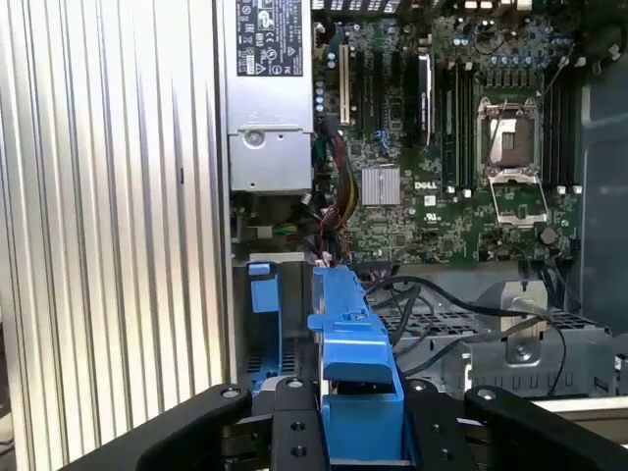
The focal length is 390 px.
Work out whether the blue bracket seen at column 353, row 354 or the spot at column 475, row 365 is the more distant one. the spot at column 475, row 365
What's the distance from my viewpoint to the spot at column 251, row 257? It's roughly 31.1 centimetres from the lens.
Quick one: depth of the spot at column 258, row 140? Its depth is about 29.6 centimetres.
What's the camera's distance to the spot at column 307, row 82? Its depth is about 29.4 centimetres.
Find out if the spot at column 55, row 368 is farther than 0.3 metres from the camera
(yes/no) yes
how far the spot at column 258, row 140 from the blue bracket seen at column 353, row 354 22.9 centimetres or so.
